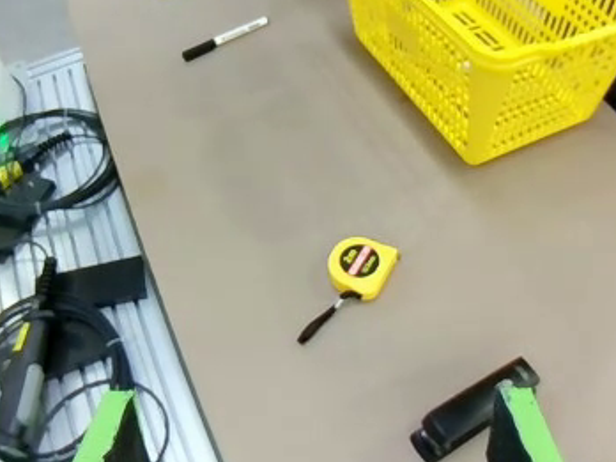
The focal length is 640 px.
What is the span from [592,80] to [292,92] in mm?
363

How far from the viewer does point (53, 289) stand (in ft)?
2.54

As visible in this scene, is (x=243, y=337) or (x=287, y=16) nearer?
(x=243, y=337)

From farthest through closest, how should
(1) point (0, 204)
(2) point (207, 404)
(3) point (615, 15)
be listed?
1. (1) point (0, 204)
2. (3) point (615, 15)
3. (2) point (207, 404)

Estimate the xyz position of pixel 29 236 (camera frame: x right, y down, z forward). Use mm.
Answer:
(-398, 10, 857)

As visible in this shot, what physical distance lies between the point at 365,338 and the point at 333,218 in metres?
0.14

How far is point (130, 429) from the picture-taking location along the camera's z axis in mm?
128

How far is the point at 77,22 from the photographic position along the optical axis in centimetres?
92.0

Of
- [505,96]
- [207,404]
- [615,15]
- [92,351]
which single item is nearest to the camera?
[207,404]

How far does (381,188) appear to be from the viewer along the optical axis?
2.275 ft

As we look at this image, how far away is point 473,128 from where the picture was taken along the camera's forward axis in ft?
2.09

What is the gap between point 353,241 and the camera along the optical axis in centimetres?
63.1

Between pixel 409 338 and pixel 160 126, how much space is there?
40.2 cm

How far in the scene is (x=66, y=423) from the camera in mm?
694

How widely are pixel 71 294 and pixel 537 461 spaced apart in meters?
0.76

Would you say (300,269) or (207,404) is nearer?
(207,404)

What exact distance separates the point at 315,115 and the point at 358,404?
36.4 cm

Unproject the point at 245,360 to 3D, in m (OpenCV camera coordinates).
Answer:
(-0.058, 0.119, 0.582)

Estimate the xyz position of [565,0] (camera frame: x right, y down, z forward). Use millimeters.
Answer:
(315, -279, 704)

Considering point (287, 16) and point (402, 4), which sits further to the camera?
point (287, 16)

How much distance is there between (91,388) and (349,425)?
1.129ft

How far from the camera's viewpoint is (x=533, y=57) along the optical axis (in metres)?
0.54

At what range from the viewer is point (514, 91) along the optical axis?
23.52 inches
